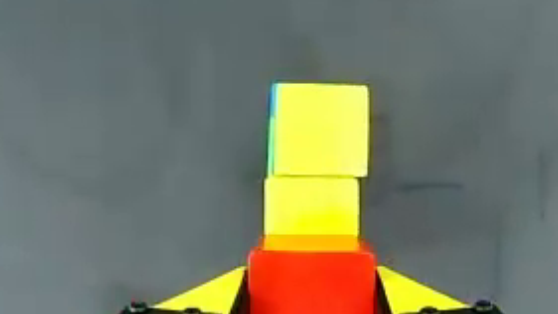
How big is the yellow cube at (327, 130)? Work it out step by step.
Real span ≈ 3.1 cm
Endpoints: (271, 130), (368, 130)
Span in pixels = 368 - 271 = 97 px
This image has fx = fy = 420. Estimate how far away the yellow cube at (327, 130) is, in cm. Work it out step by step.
Depth = focal length × real span / span in pixels = 420 × 3.1 / 97 = 13.4 cm
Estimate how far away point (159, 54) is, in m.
0.216
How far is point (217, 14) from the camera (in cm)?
22.2
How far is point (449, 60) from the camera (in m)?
0.230
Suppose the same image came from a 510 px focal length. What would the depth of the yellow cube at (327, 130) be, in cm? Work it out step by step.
Depth = focal length × real span / span in pixels = 510 × 3.1 / 97 = 16.3 cm
